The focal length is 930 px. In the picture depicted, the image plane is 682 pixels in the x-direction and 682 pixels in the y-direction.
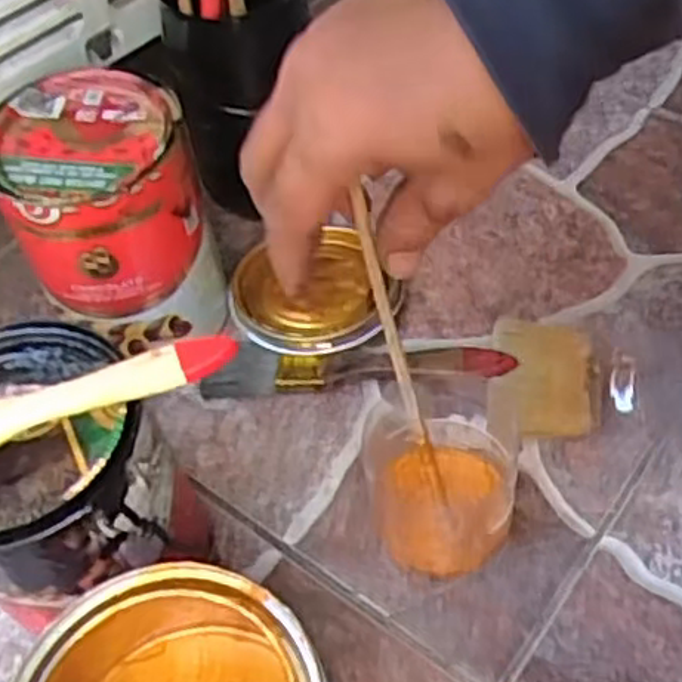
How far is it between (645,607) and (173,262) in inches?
11.40

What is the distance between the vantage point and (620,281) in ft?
1.807

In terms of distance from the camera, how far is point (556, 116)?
26.6cm

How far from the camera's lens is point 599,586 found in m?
0.446

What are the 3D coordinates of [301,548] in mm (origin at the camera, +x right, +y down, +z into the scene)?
(-20, 104, 473)

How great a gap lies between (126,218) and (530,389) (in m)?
0.225

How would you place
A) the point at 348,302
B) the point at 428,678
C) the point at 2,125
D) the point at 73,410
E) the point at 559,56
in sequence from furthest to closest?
the point at 348,302, the point at 2,125, the point at 428,678, the point at 73,410, the point at 559,56

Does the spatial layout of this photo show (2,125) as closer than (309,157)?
No

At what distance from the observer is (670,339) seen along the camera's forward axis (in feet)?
1.730

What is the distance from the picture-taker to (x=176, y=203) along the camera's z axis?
18.26 inches

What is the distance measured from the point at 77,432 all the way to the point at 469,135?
7.80 inches

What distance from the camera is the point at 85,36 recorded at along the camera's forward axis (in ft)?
1.795

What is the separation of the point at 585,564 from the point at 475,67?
282mm

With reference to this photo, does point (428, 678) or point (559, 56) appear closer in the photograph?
point (559, 56)

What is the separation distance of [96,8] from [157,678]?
0.373 meters

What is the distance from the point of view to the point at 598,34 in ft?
0.831

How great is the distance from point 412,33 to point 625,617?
303 mm

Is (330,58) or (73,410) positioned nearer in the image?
(330,58)

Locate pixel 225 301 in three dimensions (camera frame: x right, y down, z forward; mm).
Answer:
(-68, -24, 555)

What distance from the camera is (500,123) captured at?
26.3 cm

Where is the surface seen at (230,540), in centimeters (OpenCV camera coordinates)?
(-5.6, 10.1, 47.9)

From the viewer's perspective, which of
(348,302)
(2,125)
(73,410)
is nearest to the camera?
(73,410)

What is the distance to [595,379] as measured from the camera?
49.1cm
